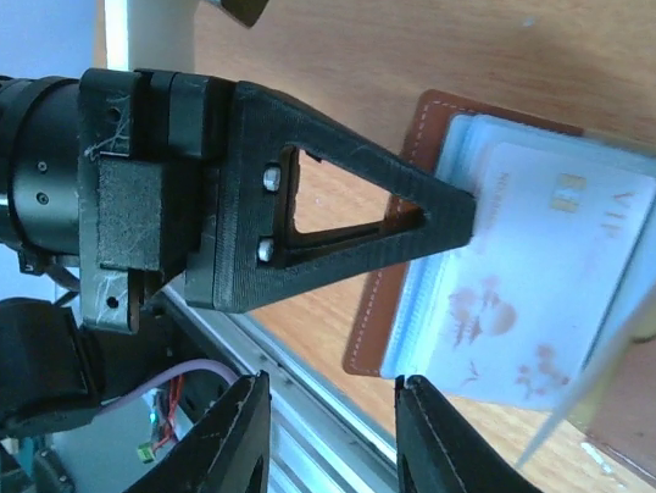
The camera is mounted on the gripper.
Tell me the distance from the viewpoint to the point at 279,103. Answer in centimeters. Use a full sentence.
From where the picture was taken, the point at 279,103 is about 12.7 centimeters away.
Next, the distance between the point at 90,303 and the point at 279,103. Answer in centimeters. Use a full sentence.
Measured in 3D, the distance from the point at 90,303 to the point at 279,103 is 7.0 centimeters.
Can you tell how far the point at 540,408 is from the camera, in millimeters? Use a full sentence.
The point at 540,408 appears at a camera distance of 173 millimeters.
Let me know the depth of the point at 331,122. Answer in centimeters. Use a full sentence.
From where the picture was taken, the point at 331,122 is about 13.5 centimeters away.
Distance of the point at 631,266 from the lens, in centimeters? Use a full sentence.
From where the picture was taken, the point at 631,266 is about 15.2 centimeters away.
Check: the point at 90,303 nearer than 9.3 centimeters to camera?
nope
